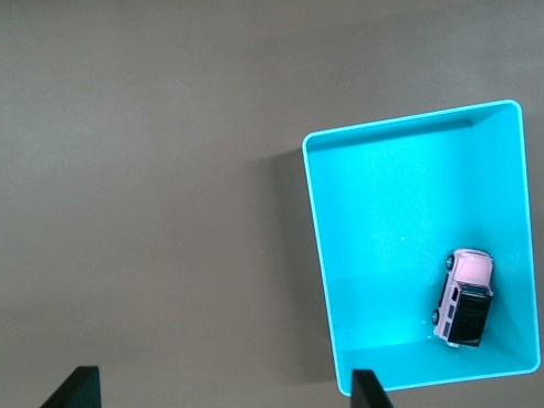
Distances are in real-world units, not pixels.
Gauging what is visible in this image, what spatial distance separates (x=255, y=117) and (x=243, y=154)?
46 mm

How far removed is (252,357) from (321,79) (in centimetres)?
36.5

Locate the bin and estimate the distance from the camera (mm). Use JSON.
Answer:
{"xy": [388, 210], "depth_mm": 548}

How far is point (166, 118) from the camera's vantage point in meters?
0.521

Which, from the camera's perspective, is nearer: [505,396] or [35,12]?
[35,12]

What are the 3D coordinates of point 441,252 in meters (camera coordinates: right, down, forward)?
(0.216, 0.062, 0.548)

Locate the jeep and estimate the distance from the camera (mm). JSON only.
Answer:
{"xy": [463, 296], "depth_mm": 494}

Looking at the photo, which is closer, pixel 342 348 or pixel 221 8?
pixel 221 8

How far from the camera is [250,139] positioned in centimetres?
52.6

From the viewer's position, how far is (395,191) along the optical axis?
21.46 inches

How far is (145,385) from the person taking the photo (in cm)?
56.1

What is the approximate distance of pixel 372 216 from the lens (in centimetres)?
54.7

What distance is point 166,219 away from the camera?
1.761ft

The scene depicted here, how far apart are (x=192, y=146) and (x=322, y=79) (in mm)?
176

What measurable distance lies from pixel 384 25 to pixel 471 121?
0.496ft

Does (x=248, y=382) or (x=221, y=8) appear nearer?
(x=221, y=8)

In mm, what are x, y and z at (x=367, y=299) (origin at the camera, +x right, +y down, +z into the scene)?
(125, 125, 559)

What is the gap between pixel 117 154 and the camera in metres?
0.527

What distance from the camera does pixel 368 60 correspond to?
0.518m
